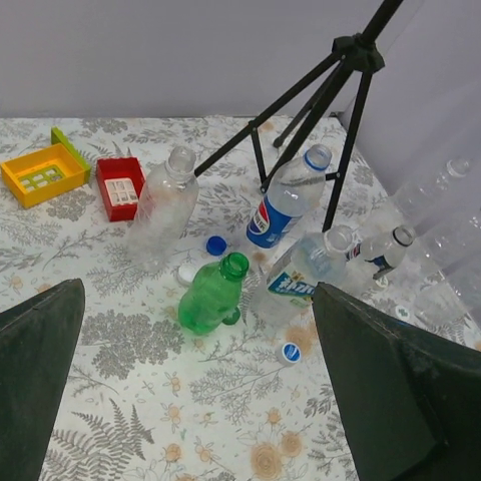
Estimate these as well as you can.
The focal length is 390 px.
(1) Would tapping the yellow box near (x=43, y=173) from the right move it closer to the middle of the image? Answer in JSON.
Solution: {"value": "no"}
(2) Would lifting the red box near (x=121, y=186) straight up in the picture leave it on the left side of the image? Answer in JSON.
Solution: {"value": "yes"}
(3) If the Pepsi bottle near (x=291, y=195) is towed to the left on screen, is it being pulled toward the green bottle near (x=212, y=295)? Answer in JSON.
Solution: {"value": "yes"}
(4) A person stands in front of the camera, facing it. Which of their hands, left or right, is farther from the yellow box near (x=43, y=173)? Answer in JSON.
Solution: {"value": "left"}
